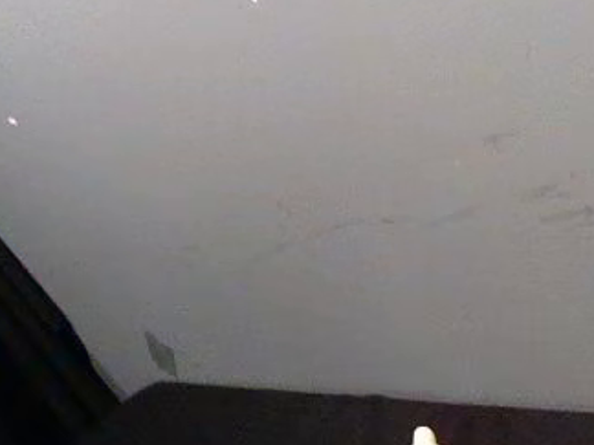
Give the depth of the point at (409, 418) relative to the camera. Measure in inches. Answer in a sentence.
The camera sees the point at (409, 418) at a depth of 23.7 in.
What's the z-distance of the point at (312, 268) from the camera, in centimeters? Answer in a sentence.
The point at (312, 268) appears at a camera distance of 62.8 cm.
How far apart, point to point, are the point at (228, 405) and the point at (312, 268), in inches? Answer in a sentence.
Measured in 3D, the distance from the point at (228, 405) to the point at (312, 268) is 10.5 in.
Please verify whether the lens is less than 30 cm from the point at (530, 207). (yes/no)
No
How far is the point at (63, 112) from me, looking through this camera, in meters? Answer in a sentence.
The camera is separated from the point at (63, 112) by 0.747 m.
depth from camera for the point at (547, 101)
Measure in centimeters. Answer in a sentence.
The camera is separated from the point at (547, 101) by 39.4 cm.
